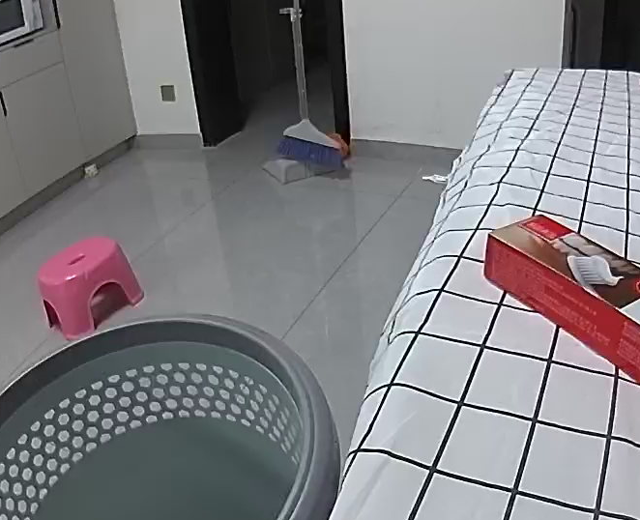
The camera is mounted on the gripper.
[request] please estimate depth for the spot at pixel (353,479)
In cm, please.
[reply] 25.4 cm
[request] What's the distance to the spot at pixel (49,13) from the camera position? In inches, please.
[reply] 97.5 in
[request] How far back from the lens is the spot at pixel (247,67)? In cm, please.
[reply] 321.0 cm
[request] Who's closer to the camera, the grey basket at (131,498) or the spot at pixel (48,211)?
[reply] the grey basket at (131,498)
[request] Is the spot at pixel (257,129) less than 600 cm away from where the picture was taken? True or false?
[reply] true
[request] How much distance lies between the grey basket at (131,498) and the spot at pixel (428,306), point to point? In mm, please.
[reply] 294 mm
